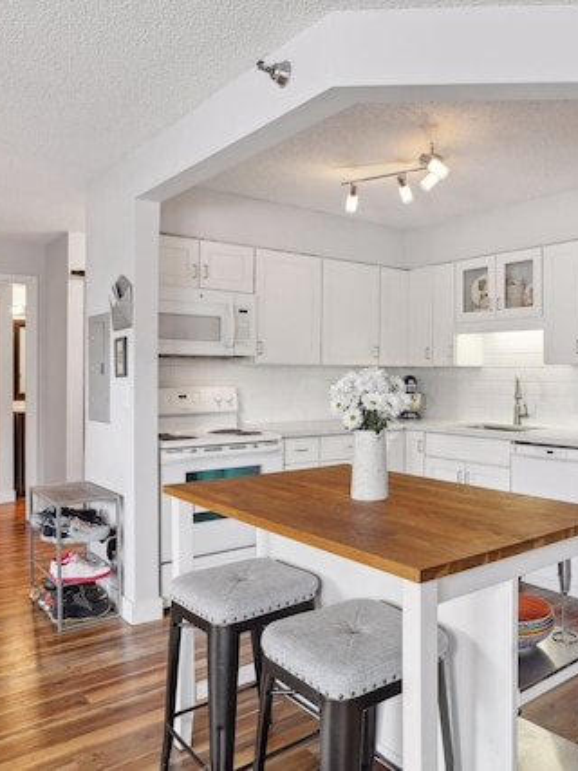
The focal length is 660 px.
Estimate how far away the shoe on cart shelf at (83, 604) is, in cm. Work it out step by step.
Edges: (46, 604), (111, 599)
Actual size ≈ 33.6 cm
Size in pixels = √((111 − 46)² + (604 − 599)²) = 65 px
Depth = focal length × actual size ÷ size in pixels = 660 × 33.6 ÷ 65 = 341.2 cm
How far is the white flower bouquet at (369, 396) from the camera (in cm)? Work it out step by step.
Edges: (330, 399), (410, 399)
Actual size ≈ 23.8 cm
Size in pixels = 410 − 330 = 80 px
Depth = focal length × actual size ÷ size in pixels = 660 × 23.8 ÷ 80 = 196.3 cm
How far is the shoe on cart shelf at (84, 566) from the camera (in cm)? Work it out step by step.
Edges: (48, 574), (111, 567)
Actual size ≈ 32.6 cm
Size in pixels = √((111 − 48)² + (574 − 567)²) = 63 px
Depth = focal length × actual size ÷ size in pixels = 660 × 32.6 ÷ 63 = 341.5 cm
